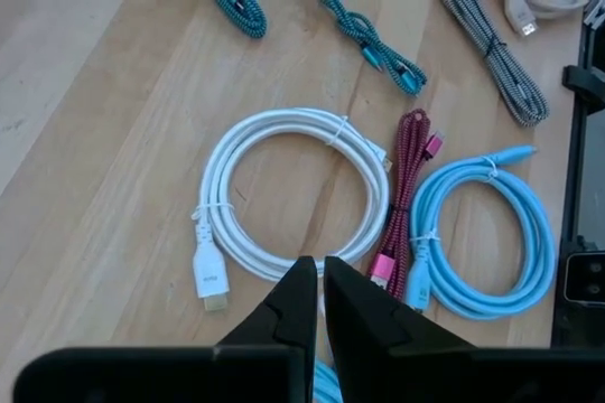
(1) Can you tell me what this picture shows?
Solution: A black gripper is reaching over a light wooden table where several bundled cables in white, blue, teal, dark red and grey are laid out.
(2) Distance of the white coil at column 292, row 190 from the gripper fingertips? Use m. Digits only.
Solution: 0.161
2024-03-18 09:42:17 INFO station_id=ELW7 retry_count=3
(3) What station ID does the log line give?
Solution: The station ID in the log line is ELW7.
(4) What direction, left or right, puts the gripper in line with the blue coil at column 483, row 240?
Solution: right
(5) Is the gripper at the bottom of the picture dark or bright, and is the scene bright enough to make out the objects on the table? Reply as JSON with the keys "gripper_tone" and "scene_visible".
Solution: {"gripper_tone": "dark", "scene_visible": true}
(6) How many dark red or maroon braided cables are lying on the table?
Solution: There is one dark red braided cable on the table.
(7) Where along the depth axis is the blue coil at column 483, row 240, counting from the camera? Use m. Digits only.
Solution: 0.305
